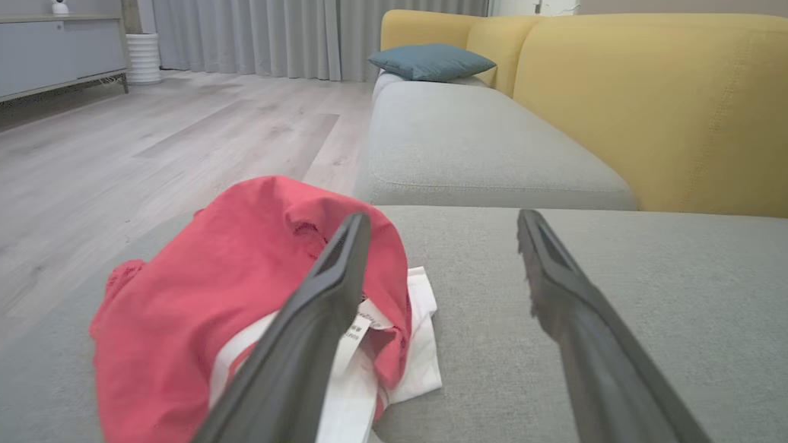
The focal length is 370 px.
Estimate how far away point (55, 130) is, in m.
1.685
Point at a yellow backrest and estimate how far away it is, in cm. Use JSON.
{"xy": [703, 99], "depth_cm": 64.3}
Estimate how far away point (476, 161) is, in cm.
72.7
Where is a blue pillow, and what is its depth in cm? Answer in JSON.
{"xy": [422, 62], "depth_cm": 167.9}
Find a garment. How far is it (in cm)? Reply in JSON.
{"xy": [182, 300], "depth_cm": 19.8}
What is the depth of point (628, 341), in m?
0.065
